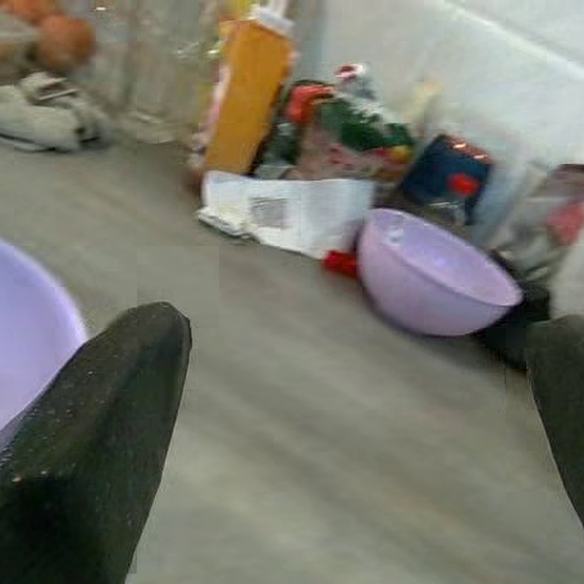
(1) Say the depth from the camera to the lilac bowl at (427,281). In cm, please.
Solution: 37.9
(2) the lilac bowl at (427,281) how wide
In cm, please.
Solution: 12.2
